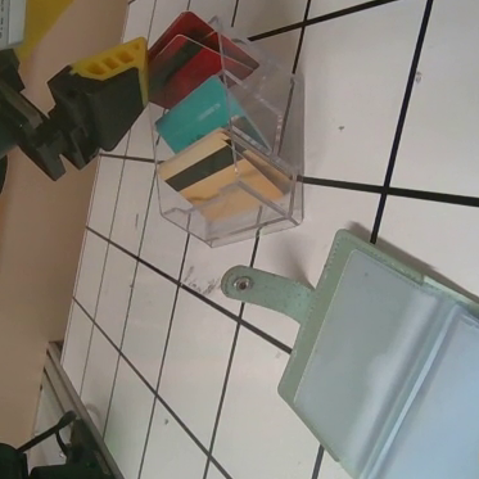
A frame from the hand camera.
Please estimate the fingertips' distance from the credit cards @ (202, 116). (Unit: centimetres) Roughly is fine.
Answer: 25 centimetres
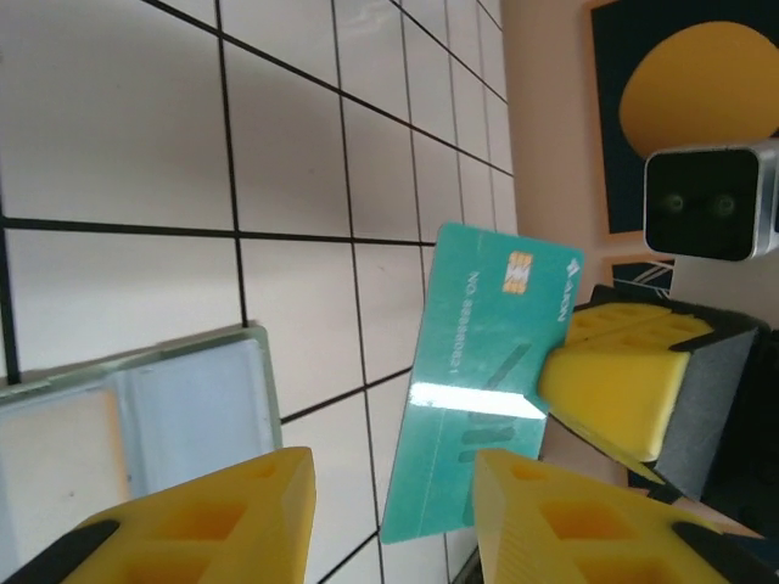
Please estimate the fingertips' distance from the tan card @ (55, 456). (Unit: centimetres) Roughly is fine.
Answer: 13 centimetres
